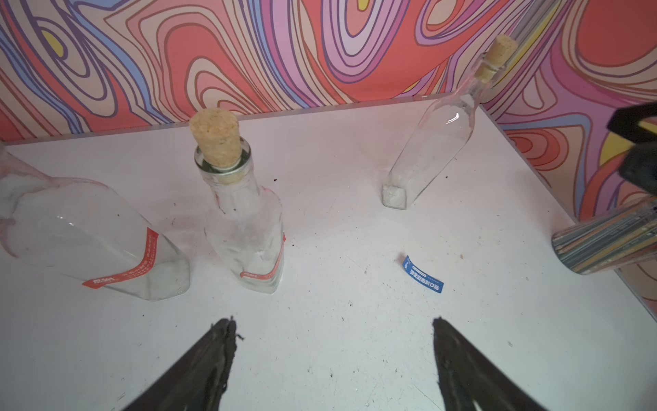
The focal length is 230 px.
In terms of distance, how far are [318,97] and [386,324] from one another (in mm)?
471

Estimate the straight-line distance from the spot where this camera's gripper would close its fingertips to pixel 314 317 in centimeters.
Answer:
26.4

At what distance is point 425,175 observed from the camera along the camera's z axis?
1.180ft

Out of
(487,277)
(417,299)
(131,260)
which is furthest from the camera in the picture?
(487,277)

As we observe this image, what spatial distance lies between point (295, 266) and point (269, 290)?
0.182 ft

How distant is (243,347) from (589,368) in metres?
0.532

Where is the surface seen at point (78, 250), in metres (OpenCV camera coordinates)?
(-0.185, 0.034, 0.170)

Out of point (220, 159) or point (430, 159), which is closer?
point (220, 159)

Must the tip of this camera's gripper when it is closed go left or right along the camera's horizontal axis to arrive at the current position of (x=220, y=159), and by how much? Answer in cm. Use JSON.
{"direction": "left", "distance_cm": 5.7}

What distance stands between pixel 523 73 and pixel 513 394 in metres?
0.815

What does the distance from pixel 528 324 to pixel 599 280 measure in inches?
8.11

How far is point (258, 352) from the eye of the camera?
0.304m

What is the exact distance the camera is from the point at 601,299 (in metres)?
0.424

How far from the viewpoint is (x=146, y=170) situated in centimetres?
39.9

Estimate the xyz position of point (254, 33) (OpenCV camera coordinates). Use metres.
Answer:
(-0.133, -0.279, 0.408)

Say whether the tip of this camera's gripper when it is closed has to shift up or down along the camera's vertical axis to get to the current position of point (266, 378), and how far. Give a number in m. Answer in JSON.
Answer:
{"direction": "down", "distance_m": 0.160}

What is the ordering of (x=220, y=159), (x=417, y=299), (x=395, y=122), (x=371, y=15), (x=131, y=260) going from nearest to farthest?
(x=220, y=159), (x=131, y=260), (x=417, y=299), (x=371, y=15), (x=395, y=122)

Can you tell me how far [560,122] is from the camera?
1.842 feet

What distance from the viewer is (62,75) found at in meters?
0.357

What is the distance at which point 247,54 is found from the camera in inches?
16.84

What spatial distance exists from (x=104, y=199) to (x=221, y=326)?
0.550ft

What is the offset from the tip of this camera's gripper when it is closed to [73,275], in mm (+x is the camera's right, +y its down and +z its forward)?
(-210, 6, 93)

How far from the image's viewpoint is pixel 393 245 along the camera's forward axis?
41.0 centimetres

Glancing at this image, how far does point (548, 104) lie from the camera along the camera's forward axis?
0.575m

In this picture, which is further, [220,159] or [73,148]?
[73,148]

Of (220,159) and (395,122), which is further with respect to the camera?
(395,122)

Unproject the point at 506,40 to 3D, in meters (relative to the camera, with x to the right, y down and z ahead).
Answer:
(0.172, -0.147, 0.224)
